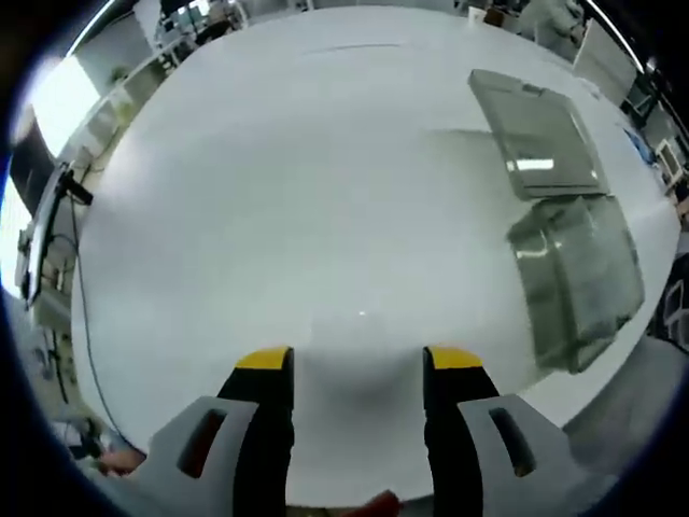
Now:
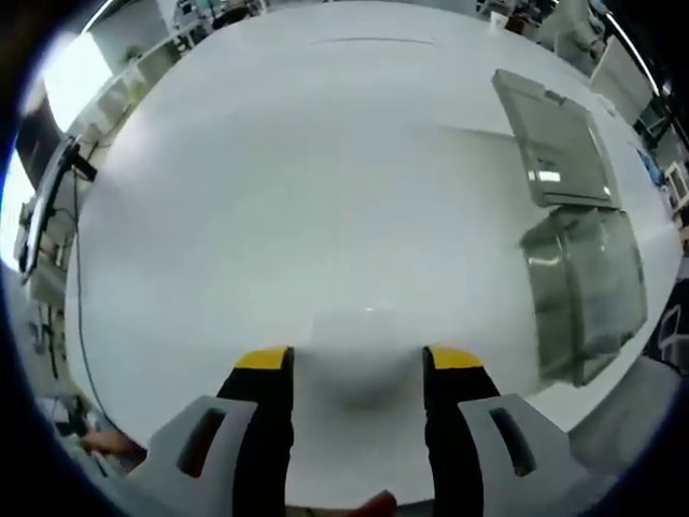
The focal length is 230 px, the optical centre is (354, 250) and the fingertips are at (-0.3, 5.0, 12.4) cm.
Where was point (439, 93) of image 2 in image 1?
[420, 96]
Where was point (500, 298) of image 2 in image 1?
[490, 294]
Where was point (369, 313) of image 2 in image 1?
[363, 317]
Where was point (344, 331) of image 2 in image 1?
[340, 334]
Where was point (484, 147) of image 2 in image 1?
[469, 145]
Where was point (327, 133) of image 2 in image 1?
[315, 144]
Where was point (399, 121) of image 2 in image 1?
[383, 128]
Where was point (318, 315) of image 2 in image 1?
[314, 320]
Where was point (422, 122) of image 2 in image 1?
[405, 127]
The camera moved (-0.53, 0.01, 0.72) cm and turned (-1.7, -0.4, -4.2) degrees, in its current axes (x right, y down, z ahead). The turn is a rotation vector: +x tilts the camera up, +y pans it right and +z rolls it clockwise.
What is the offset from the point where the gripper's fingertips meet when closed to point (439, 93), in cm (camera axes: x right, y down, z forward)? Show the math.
Same point in image 1: (420, 96)
Lens distortion: too large to triangulate
Estimated depth ≈ 20.2 cm
Right of the camera ≈ 9.7 cm
Down from the camera ≈ -17.8 cm
Offset = (right, down, depth) − fingertips = (9.7, -17.8, 20.2) − (-0.3, 5.0, 12.4) = (10.0, -22.8, 7.8) cm
Is that point where the fingertips would close? no
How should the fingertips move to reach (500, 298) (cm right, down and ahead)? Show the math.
Same point in image 1: (490, 294)
Lens distortion: too large to triangulate
Estimated depth ≈ 12.9 cm
Right of the camera ≈ 9.8 cm
Down from the camera ≈ 3.3 cm
Offset = (right, down, depth) − fingertips = (9.8, 3.3, 12.9) − (-0.3, 5.0, 12.4) = (10.1, -1.7, 0.5) cm
Is that point where the fingertips would close? no
